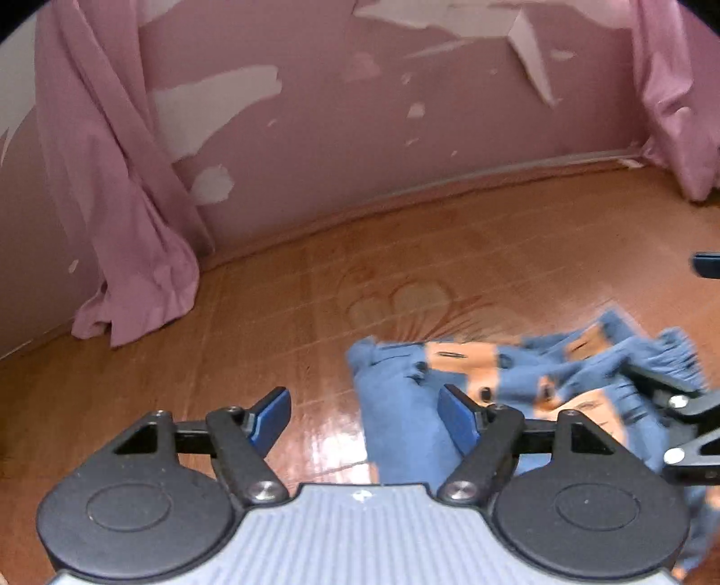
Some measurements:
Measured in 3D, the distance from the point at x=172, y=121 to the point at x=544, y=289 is 53.7cm.
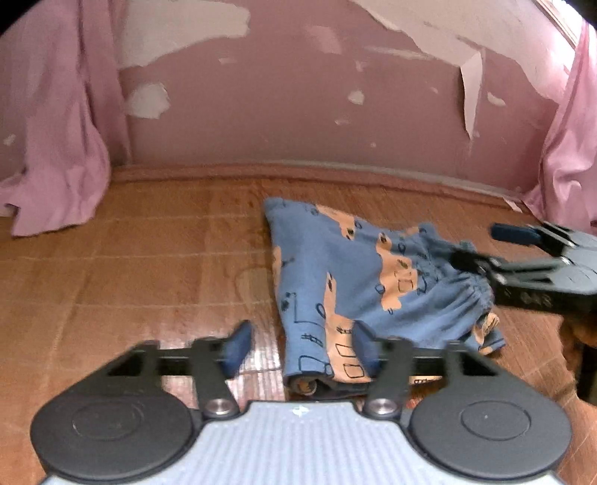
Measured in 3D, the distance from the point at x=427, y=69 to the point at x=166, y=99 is 44.0cm.
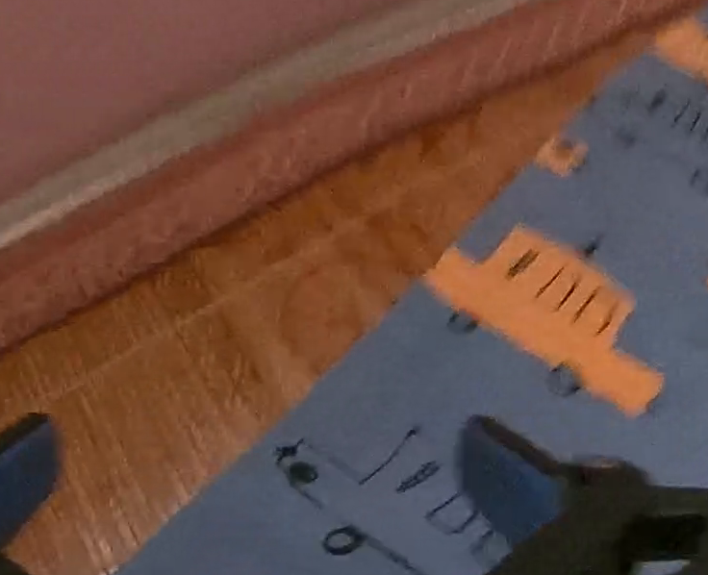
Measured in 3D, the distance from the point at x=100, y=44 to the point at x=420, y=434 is 21.6cm.
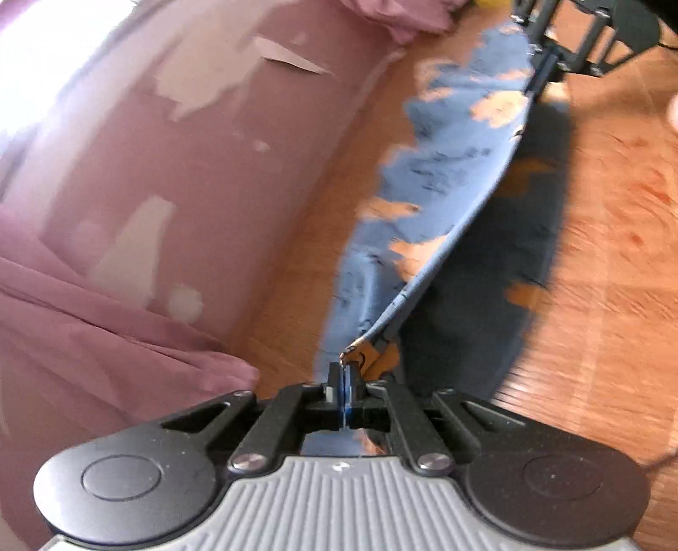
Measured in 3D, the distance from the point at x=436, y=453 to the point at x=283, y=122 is 67.1cm.
